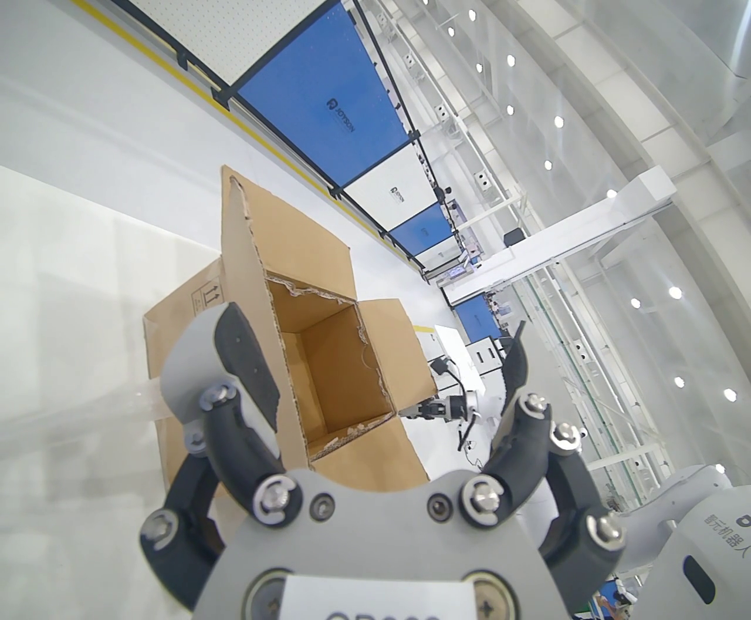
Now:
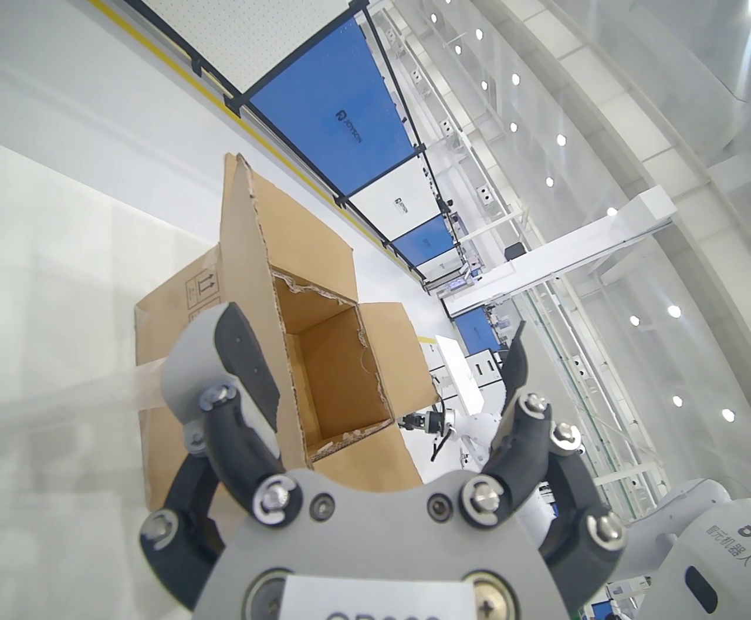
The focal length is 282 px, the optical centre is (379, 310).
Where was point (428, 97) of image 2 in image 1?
[421, 82]
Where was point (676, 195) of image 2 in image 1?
[675, 175]
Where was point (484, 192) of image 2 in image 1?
[482, 178]
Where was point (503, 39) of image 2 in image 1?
[496, 19]
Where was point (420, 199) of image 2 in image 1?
[416, 188]
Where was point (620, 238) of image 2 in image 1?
[620, 220]
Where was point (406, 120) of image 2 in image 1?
[399, 106]
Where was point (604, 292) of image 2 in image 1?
[604, 275]
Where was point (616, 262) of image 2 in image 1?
[617, 245]
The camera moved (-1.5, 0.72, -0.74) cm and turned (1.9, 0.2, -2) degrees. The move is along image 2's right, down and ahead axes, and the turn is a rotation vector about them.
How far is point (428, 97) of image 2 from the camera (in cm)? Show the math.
Match in image 1: (421, 82)
Lens distortion: too large to triangulate
Depth by eye ~ 573.9 cm
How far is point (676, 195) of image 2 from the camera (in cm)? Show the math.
Match in image 1: (675, 175)
Lens distortion: too large to triangulate
Depth by eye ~ 362.6 cm
